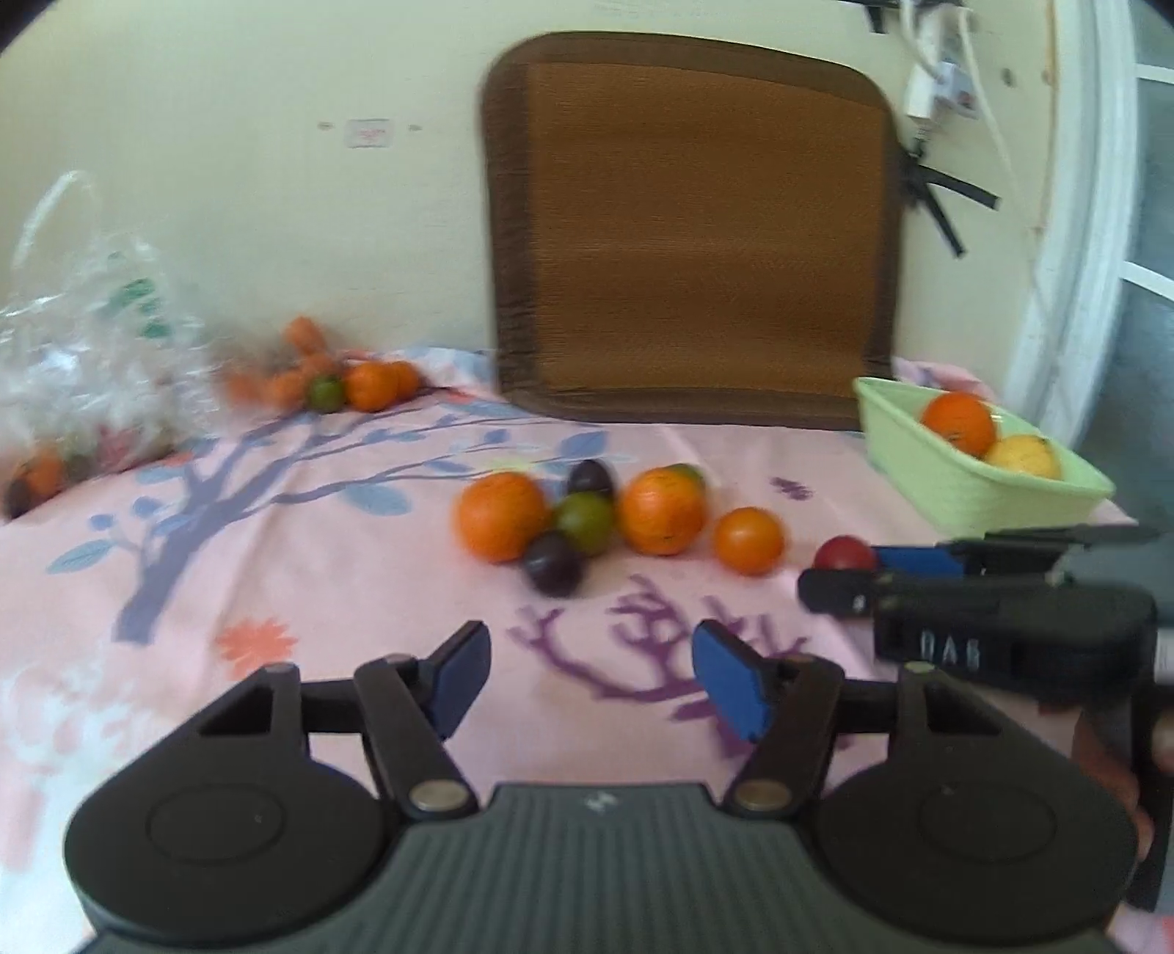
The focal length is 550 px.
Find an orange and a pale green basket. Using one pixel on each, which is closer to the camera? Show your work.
Orange: pixel (503, 511), depth ≈ 21.6 cm
Pale green basket: pixel (963, 494), depth ≈ 26.2 cm
Depths: 21.6 < 26.2
Answer: orange
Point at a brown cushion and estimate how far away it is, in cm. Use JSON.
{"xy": [695, 207], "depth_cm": 40.3}
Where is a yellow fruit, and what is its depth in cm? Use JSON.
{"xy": [1021, 452], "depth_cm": 28.2}
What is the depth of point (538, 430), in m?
0.364
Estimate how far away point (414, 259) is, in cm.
40.4
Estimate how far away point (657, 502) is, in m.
0.228
